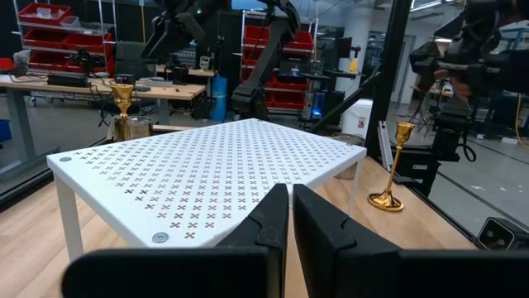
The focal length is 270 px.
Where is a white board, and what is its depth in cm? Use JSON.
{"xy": [214, 165], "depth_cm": 27.8}
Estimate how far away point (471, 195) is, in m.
2.297
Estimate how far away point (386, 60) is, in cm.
72.5
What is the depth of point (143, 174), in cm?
24.4
